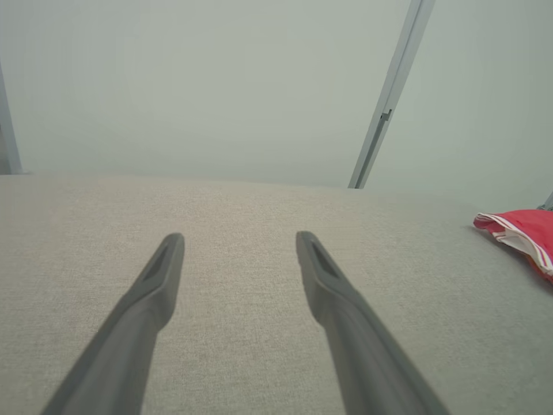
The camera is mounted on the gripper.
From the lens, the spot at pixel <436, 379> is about 252 millimeters away.
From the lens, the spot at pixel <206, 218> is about 369 millimeters away.
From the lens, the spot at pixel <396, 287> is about 330 millimeters away.
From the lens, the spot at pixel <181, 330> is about 226 millimeters away.
